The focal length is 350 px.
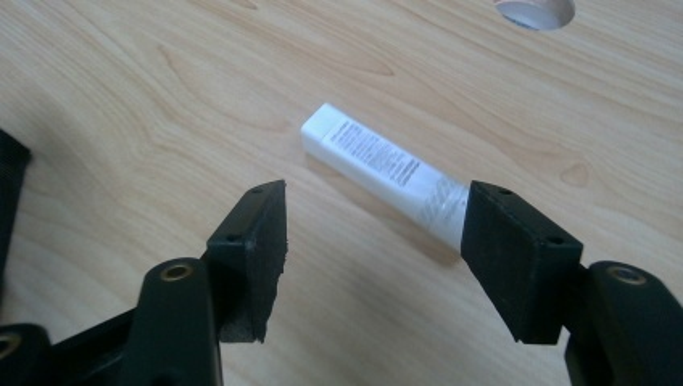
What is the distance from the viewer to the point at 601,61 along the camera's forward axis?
19.8 centimetres

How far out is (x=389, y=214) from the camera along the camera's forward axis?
157 mm

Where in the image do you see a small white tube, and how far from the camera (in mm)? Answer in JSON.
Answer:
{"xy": [379, 164], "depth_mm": 145}

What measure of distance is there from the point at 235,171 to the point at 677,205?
0.671ft

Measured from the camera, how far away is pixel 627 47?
0.664 ft

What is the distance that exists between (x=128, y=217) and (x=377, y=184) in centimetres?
11.3

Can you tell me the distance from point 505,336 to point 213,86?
18.4 cm

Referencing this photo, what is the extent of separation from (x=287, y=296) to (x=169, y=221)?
6.4cm

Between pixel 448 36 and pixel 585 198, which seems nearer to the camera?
pixel 585 198

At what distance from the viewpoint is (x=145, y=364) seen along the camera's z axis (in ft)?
0.157

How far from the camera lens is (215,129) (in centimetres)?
17.8

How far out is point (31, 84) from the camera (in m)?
0.192

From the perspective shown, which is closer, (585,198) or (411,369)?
(411,369)

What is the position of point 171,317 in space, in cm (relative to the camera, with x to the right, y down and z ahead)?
(-2.7, 2.0, 5.6)

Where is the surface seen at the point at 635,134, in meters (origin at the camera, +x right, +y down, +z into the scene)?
(0.149, -0.030, 0.176)

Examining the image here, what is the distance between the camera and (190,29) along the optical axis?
209 mm

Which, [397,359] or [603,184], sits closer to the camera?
[397,359]

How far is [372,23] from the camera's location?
211 millimetres
